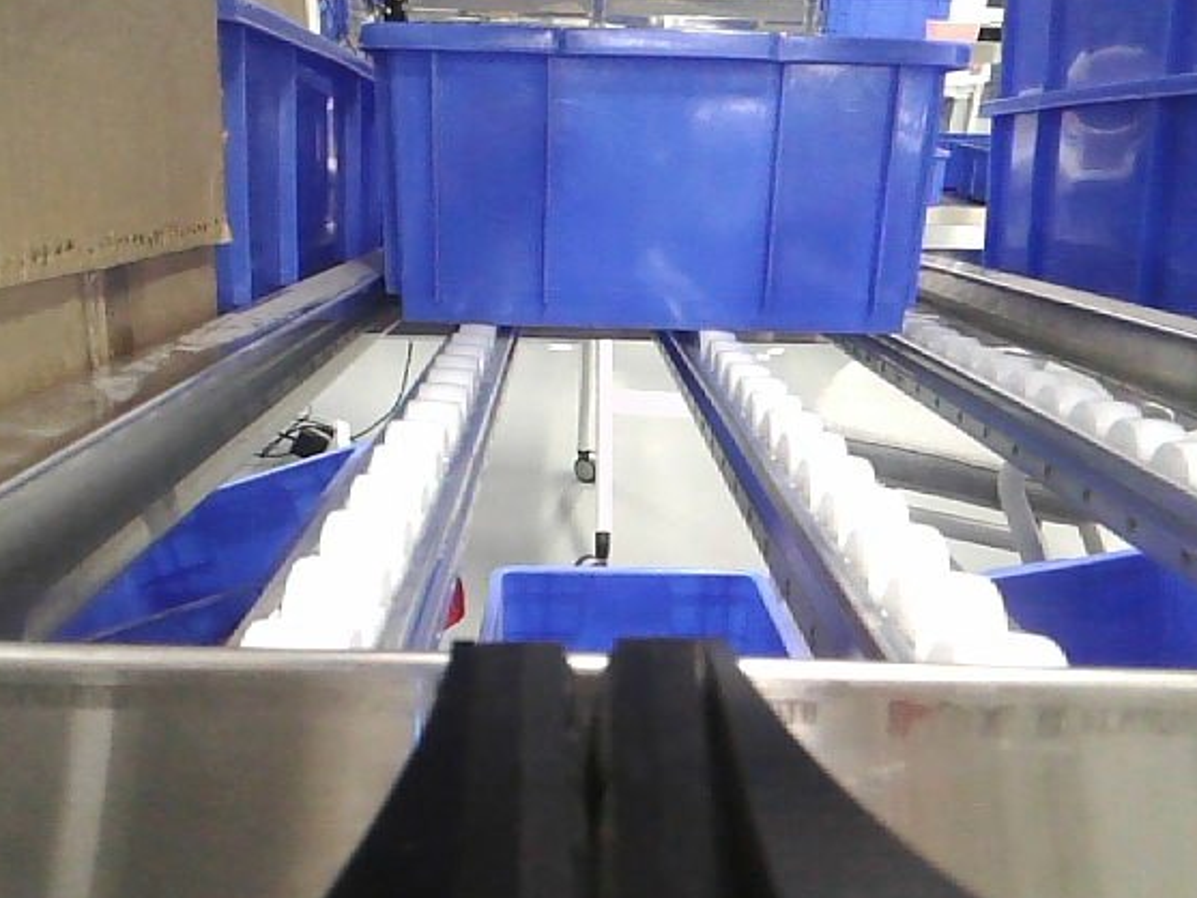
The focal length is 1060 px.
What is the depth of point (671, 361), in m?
0.69
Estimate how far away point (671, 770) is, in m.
0.09
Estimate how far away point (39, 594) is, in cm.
30.2
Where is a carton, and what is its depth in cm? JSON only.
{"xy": [41, 136], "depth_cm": 36.1}
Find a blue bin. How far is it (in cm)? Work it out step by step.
Location: (665, 168)
Edge pixels: (385, 171), (930, 190)
Span in pixels = sqrt((930 - 385)^2 + (190 - 171)^2) = 545 px
Actual span ≈ 33.9 cm
Distance = focal length * actual span / span in pixels = 1060 * 33.9 / 545 = 65.9 cm
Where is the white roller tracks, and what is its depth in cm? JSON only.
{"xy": [396, 510], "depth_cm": 33.6}
